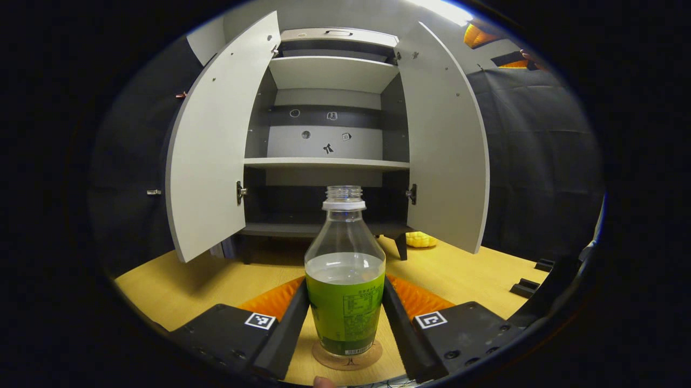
So how far is the cabinet at (329, 97) from the wooden tabletop at (216, 280)? Give it in centimeters. Digits only. -> 88.7
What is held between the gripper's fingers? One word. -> Bottle
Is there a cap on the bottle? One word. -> No
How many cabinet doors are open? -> Two doors
